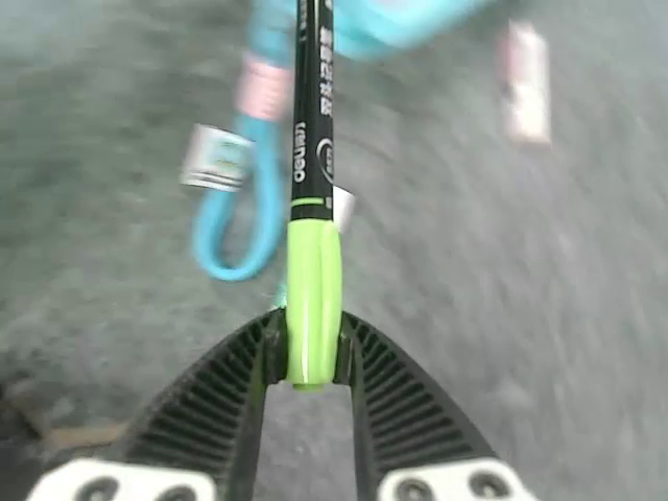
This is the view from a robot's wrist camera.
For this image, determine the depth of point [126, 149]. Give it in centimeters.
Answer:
24.1 cm
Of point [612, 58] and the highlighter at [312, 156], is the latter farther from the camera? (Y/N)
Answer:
N
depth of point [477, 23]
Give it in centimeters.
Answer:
28.1 cm
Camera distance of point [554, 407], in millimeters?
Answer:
292 mm
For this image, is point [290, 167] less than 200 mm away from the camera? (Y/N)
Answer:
N
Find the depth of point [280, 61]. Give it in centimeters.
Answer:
25.5 cm
